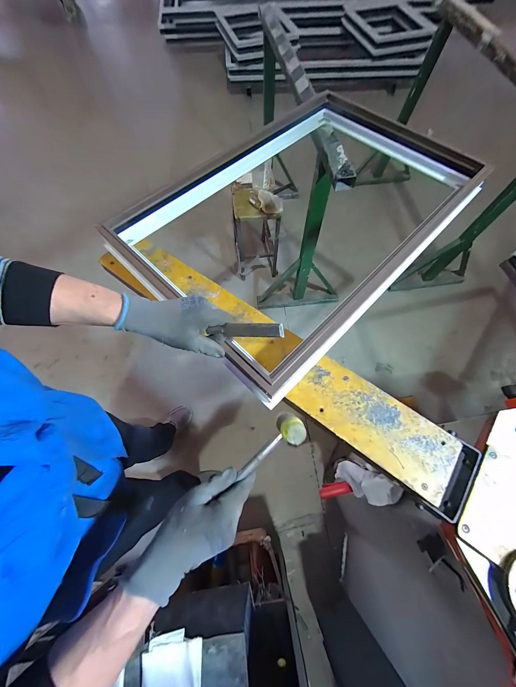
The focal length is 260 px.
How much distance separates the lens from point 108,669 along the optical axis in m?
0.265

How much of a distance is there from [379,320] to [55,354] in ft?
6.197

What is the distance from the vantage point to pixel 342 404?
47.2cm

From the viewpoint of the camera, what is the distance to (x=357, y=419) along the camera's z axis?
1.517 ft

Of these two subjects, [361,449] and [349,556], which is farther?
[349,556]

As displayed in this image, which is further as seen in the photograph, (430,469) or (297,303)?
(297,303)

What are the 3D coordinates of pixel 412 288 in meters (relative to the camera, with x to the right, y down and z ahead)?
(0.998, -0.357, 1.680)

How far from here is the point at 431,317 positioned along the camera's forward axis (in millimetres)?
1562

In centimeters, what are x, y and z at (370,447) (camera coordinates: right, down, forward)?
(19.2, 17.8, 44.3)

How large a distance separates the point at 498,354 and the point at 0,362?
2106mm

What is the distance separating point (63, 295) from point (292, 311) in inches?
53.72

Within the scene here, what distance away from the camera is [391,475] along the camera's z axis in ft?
1.407

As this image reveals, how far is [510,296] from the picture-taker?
1.462 meters

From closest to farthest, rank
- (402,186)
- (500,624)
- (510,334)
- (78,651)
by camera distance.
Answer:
(78,651)
(500,624)
(510,334)
(402,186)

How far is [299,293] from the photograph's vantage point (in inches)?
61.12

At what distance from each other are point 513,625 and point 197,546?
0.448m

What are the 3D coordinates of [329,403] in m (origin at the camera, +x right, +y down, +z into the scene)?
(0.130, 0.109, 0.473)

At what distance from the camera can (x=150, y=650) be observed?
0.493 metres

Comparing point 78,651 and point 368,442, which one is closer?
point 78,651

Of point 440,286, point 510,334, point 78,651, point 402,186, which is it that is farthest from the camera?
point 402,186

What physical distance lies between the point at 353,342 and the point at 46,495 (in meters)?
1.610

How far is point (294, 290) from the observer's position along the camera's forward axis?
153.7 centimetres

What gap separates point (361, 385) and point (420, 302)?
1.456m
